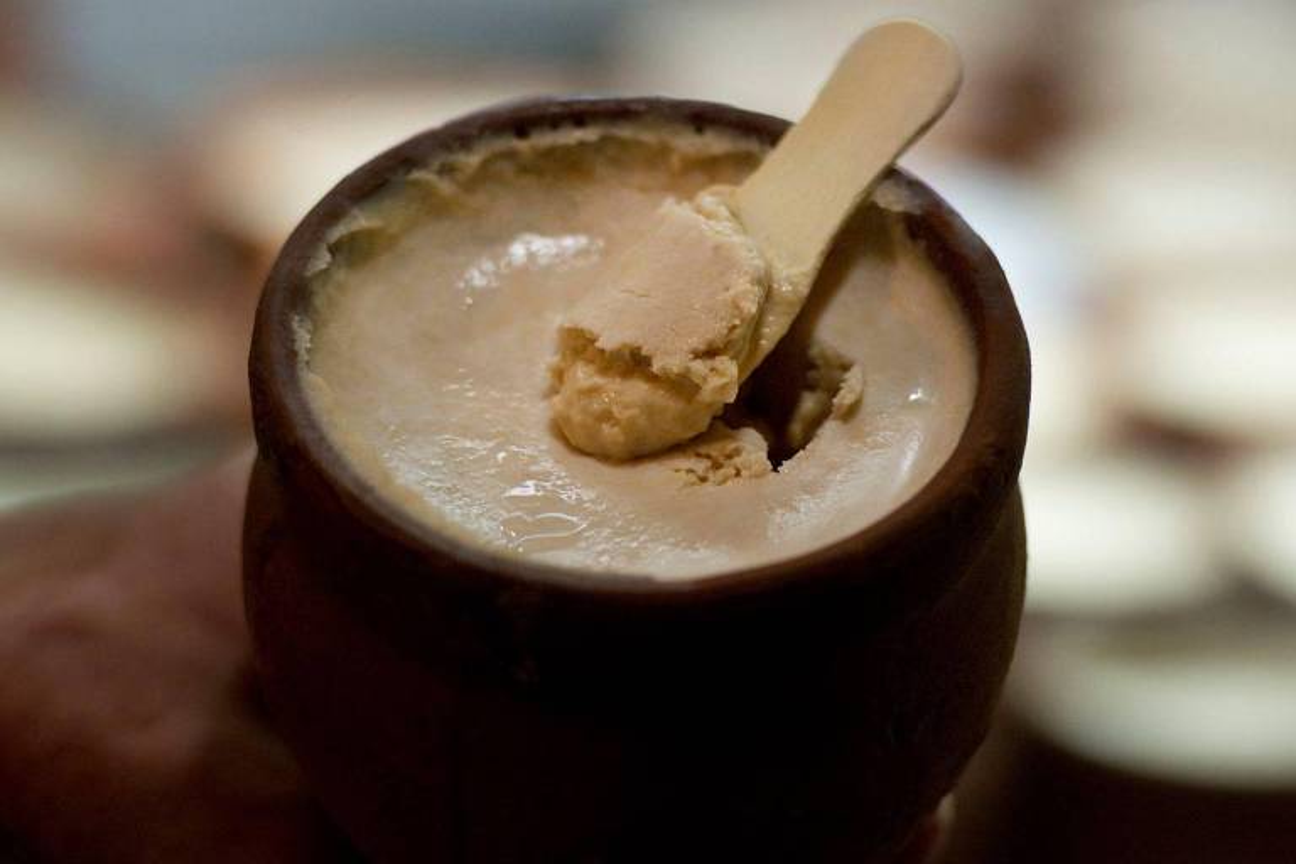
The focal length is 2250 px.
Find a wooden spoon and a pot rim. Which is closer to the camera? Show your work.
Wooden spoon: at (709, 284), depth ≈ 23.6 cm
Pot rim: at (471, 562), depth ≈ 20.8 cm
Compare the depths: 20.8 < 23.6
Closer to the camera: pot rim
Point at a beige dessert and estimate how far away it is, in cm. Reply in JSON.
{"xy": [537, 274], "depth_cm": 25.4}
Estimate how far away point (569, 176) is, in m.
0.259
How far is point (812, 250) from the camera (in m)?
0.243
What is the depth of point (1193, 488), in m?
0.374
